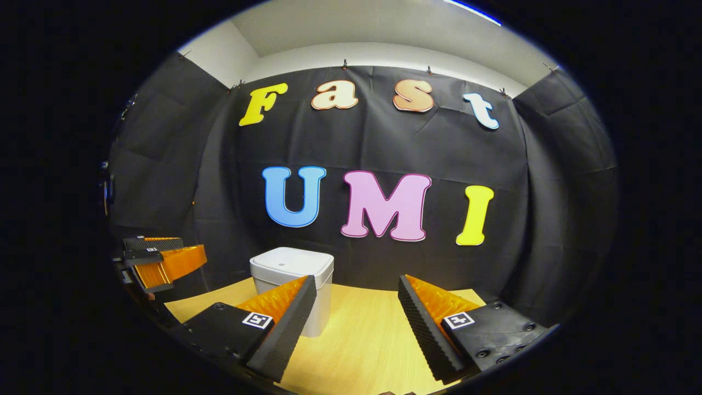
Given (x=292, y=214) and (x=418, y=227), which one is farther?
(x=292, y=214)

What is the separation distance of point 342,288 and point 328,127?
0.91 m

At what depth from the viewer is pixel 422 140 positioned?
0.68m

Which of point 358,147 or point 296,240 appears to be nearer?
point 358,147

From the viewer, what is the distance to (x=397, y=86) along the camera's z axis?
686 millimetres

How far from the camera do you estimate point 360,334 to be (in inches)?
17.76

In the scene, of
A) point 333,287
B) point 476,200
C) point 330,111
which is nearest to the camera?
point 476,200

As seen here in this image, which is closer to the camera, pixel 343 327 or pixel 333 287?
pixel 343 327

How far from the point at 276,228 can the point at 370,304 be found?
0.63 metres

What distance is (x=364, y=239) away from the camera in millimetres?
766

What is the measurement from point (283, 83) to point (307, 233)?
975mm

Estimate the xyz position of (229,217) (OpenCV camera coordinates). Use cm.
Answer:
(-69.8, 9.6, 80.1)

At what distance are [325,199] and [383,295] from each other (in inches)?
24.03

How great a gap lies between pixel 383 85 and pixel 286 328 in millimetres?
1009

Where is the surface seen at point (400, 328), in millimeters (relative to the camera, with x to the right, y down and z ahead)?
(177, 542, 480)

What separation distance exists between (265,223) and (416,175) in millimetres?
784

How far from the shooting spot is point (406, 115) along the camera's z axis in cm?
69.0

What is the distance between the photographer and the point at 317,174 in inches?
29.89

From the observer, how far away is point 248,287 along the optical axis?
68.6cm

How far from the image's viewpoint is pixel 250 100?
75.5cm

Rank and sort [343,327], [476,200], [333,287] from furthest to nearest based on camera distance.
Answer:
[333,287], [476,200], [343,327]

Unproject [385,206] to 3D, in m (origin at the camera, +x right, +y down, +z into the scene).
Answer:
(0.133, 0.020, 0.725)

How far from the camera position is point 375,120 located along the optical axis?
708 mm
